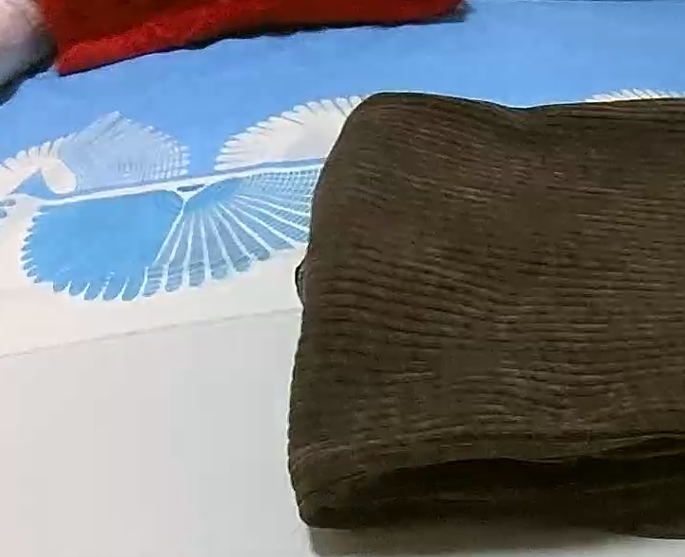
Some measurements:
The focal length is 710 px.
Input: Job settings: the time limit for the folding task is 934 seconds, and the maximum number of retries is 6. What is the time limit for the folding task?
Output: 934 seconds
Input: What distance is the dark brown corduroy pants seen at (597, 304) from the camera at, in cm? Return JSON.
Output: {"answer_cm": 29.8}
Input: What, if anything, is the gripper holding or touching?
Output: No gripper is clearly visible, and nothing is plainly seen being held.
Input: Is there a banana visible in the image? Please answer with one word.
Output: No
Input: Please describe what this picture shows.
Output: A folded, dark brown ribbed fabric item lies on a blue and white patterned surface, with part of a red item visible at the top left.
